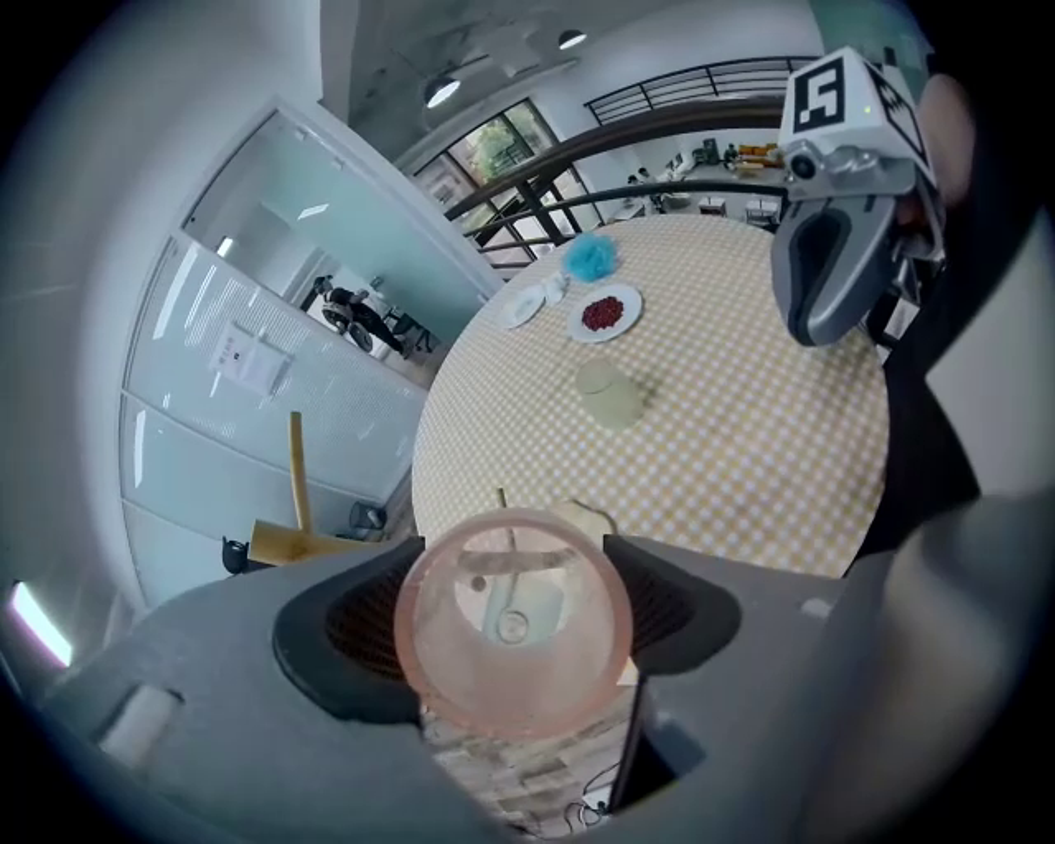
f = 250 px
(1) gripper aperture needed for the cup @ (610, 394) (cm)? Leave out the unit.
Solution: 6.9
